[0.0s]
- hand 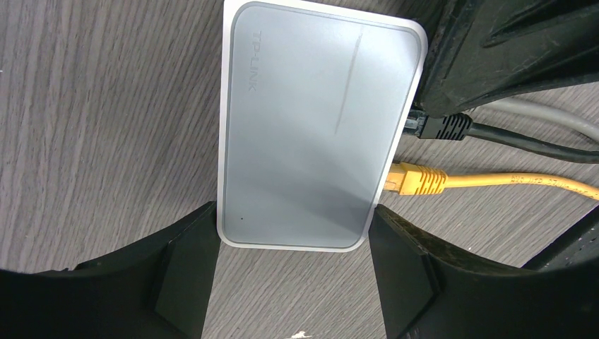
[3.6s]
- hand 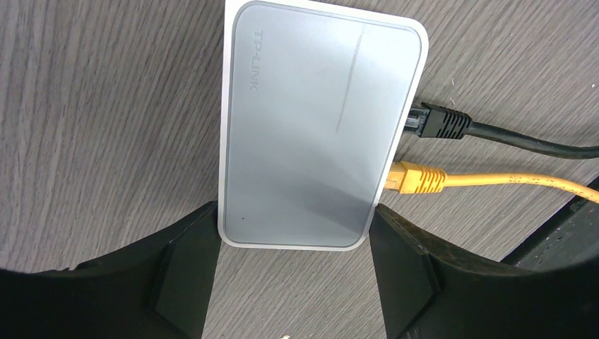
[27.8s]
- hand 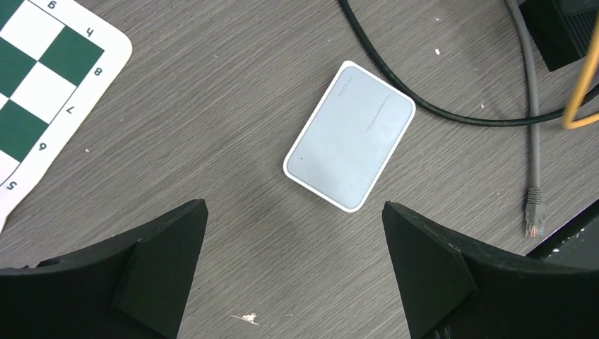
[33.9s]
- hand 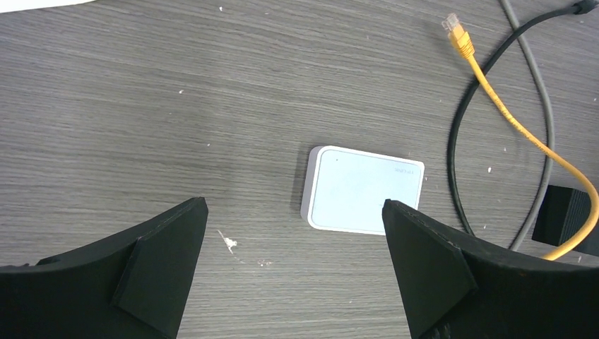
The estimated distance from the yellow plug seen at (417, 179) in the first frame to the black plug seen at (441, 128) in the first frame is 2.5 centimeters.
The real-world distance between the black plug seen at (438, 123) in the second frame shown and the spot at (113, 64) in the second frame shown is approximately 13.2 centimeters.
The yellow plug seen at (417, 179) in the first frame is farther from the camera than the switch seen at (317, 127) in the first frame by 2.5 centimeters.
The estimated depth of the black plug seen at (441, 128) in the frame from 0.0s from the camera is 12.9 centimeters.
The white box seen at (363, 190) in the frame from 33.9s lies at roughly 25.8 centimeters from the camera.
